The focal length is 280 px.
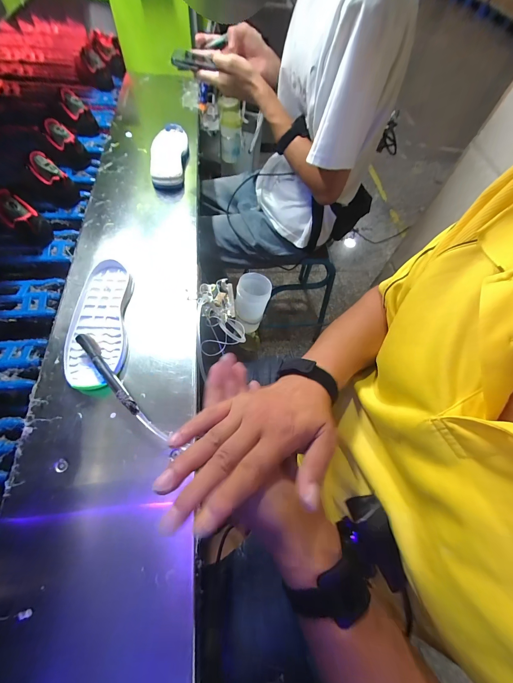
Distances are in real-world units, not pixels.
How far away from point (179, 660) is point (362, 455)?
374 millimetres

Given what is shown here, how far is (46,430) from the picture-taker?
1.277ft

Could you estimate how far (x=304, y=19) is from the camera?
1.582 feet

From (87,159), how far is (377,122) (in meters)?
0.683

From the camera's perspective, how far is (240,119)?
2.975ft

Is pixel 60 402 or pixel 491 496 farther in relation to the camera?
pixel 60 402

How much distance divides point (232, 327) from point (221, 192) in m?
0.591

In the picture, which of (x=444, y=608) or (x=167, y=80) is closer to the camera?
(x=444, y=608)

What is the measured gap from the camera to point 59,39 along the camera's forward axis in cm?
99.5

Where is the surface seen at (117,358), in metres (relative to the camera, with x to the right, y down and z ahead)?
(-0.222, 0.028, 0.441)

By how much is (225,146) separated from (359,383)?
3.260ft

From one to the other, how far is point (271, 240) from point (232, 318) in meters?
0.343

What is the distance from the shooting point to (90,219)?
1.928 feet

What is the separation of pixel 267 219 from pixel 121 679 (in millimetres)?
894

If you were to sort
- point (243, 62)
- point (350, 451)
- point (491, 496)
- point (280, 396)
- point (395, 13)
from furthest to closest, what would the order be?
point (243, 62) > point (395, 13) > point (350, 451) > point (280, 396) > point (491, 496)

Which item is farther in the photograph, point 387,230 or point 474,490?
point 387,230

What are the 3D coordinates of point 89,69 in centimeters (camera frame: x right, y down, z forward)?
(-51.9, -84.5, 85.4)

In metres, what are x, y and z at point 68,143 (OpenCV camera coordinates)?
(-0.447, -0.471, 0.656)

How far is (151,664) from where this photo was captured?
1.166ft

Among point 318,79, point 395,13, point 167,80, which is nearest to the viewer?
point 395,13

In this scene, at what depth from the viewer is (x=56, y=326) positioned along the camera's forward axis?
18.20 inches

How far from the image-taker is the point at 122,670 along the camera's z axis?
1.133ft

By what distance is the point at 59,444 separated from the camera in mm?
384
